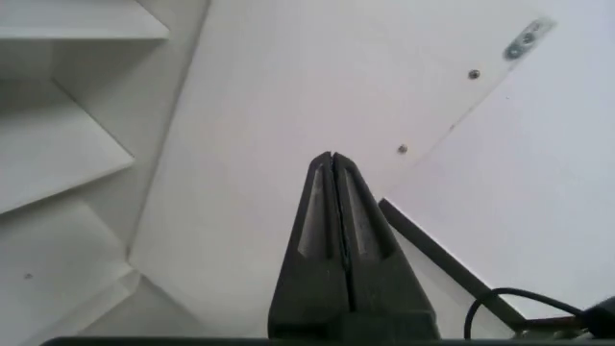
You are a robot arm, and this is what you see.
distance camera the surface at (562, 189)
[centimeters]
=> 55.5cm.
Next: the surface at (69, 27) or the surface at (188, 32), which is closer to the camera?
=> The surface at (69, 27).
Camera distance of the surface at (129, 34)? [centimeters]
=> 30.1cm.
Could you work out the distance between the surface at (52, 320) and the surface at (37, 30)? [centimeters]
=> 36.1cm.
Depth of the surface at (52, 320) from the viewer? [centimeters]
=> 39.6cm.
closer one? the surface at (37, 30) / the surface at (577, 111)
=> The surface at (37, 30).
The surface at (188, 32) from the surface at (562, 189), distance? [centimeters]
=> 66.0cm.
